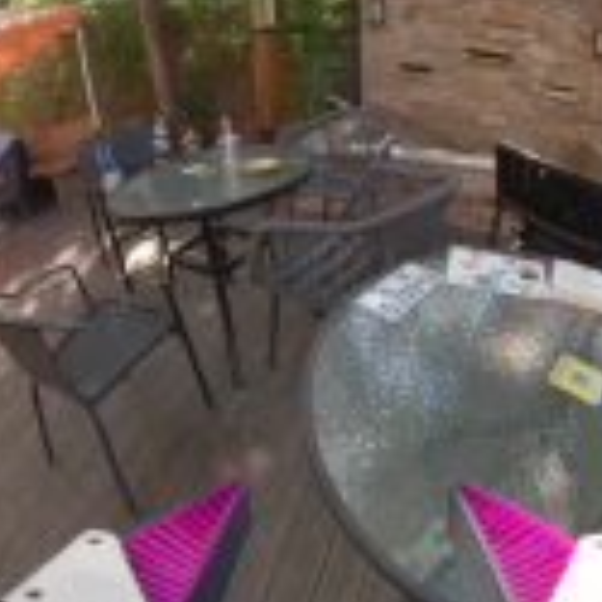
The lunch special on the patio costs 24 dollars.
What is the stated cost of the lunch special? The lunch special costs 24 dollars.
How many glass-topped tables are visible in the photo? There are two glass-topped tables visible.
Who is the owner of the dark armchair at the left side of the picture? The photo does not show who owns the armchair, so I cannot tell.
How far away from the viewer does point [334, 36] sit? 3.36 m
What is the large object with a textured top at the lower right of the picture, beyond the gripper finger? A round glass-topped table
